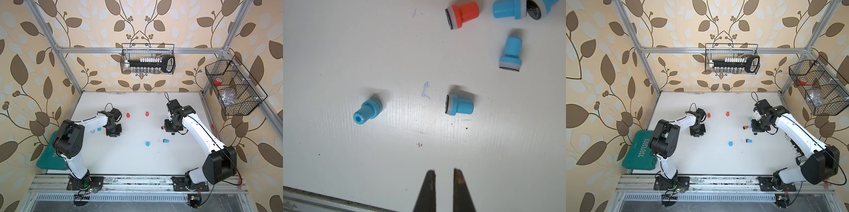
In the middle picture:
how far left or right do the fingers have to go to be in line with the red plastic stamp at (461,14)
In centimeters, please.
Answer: right: 1.9 cm
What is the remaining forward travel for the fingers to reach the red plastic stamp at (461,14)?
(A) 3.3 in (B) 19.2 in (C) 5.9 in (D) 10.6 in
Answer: C
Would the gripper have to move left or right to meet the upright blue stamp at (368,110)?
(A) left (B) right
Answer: A
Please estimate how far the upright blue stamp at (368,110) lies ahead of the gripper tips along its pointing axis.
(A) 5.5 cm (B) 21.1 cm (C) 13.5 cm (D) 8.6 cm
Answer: C
